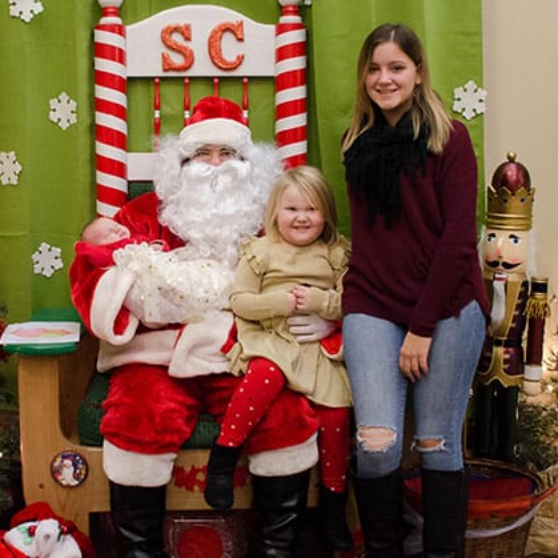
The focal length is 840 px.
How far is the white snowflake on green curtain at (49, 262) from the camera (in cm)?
334.6
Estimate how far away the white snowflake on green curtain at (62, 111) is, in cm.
329.7
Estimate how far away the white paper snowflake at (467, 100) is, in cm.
314.5
